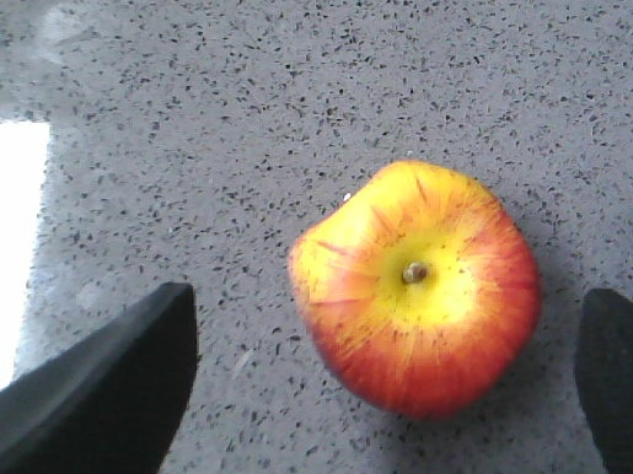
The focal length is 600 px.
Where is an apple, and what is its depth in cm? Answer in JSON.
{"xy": [416, 290], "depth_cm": 15.6}
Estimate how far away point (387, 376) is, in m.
0.147
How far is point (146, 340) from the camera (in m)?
0.096
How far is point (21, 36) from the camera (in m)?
0.224
